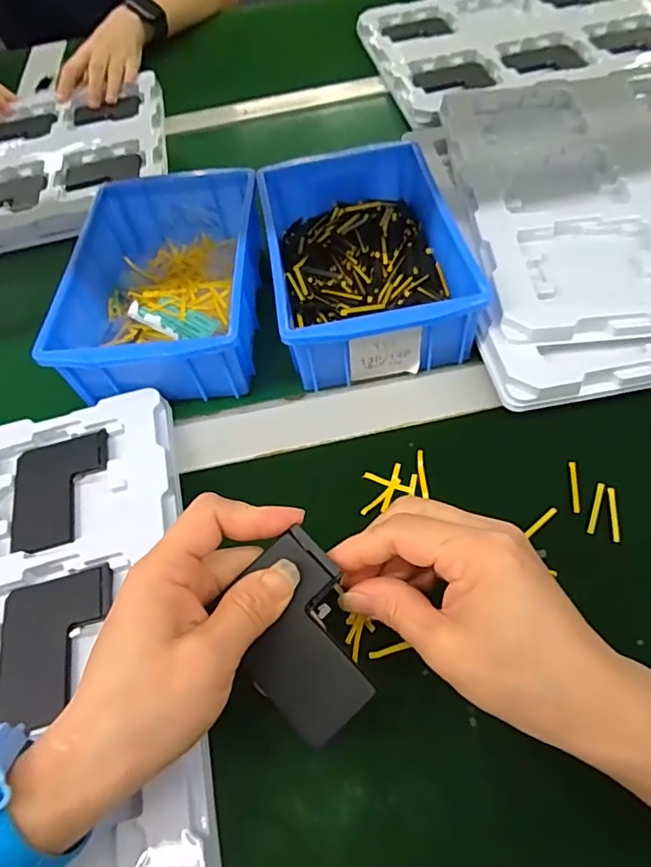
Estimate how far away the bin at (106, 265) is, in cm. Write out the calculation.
Edge pixels: (170, 173), (170, 400)
Physical size ≈ 17.6 cm
Size in pixels = 400 - 173 = 227 px
Focal length ≈ 530 px
Depth = focal length · physical size / size in pixels = 530 · 17.6 / 227 = 41.1 cm
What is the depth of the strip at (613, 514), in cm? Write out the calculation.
Edge pixels: (610, 487), (617, 543)
Physical size ≈ 3.3 cm
Size in pixels = √((617 - 610)² + (543 - 487)²) = 56 px
Depth = focal length · physical size / size in pixels = 530 · 3.3 / 56 = 31.2 cm
